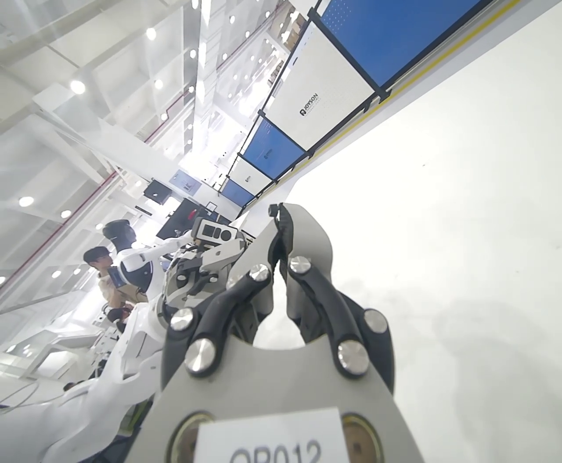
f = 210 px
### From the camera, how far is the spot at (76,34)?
~156.8 in.

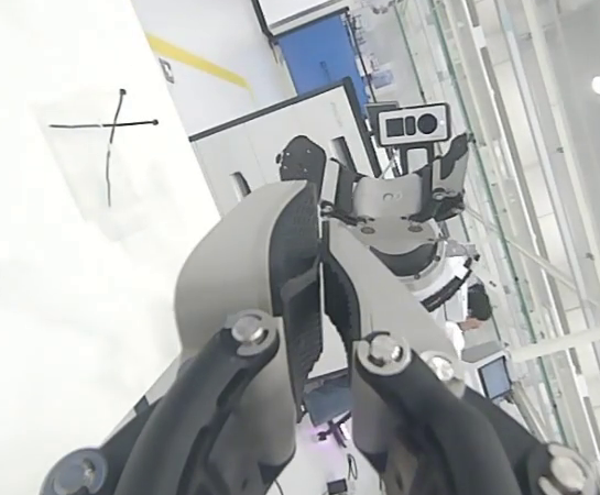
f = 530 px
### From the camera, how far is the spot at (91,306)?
~14.0 in.

